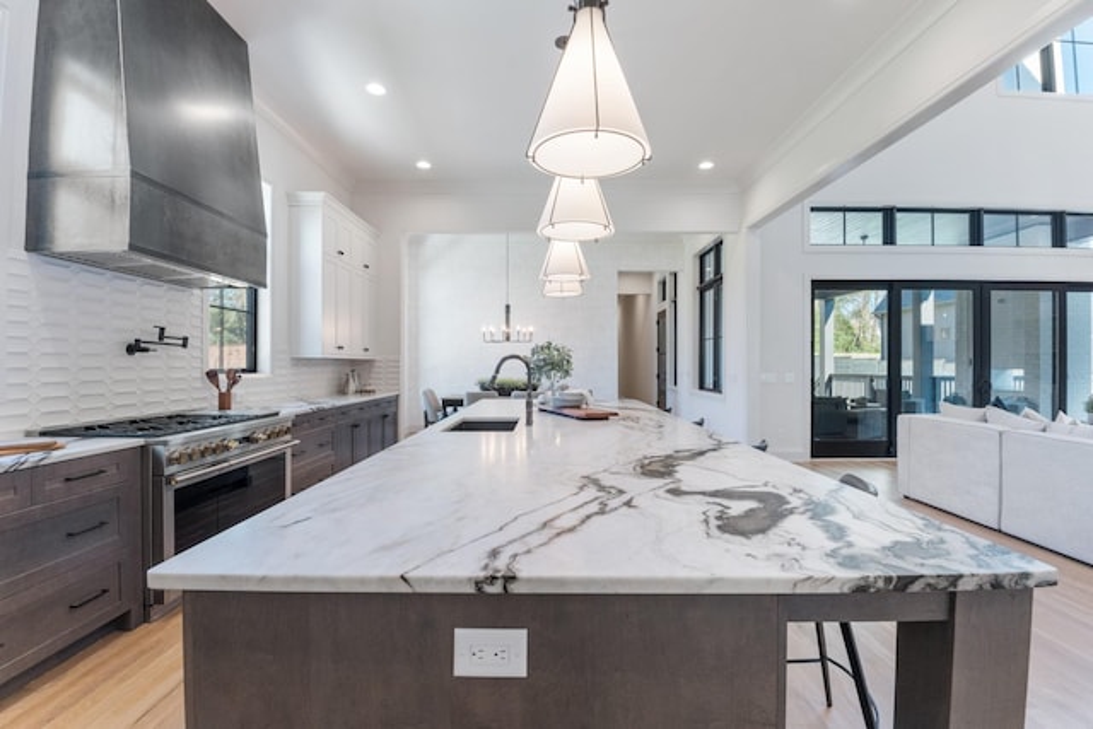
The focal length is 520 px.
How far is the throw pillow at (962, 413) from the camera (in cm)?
428.9
